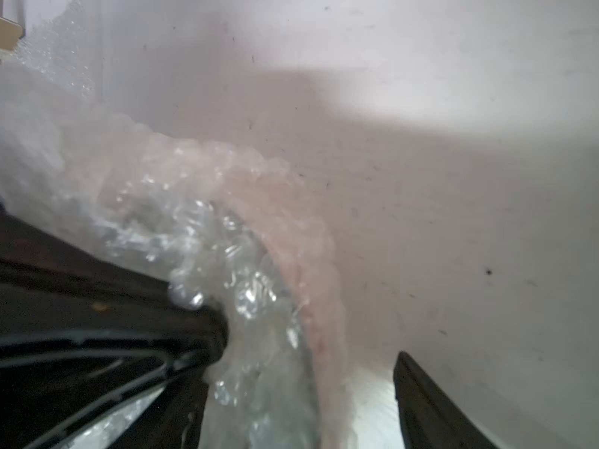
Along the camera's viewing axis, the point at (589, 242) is 7 centimetres out.
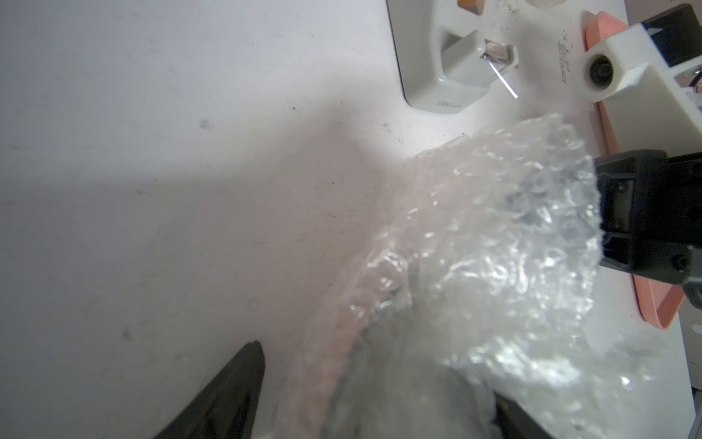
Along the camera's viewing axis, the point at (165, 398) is 8 centimetres out.
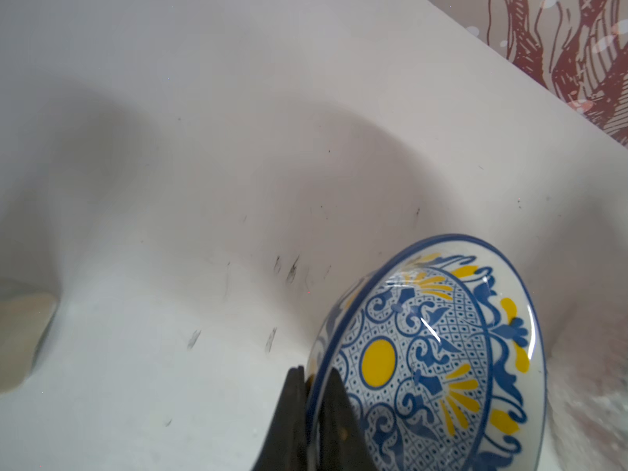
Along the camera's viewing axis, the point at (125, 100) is 14 centimetres out.
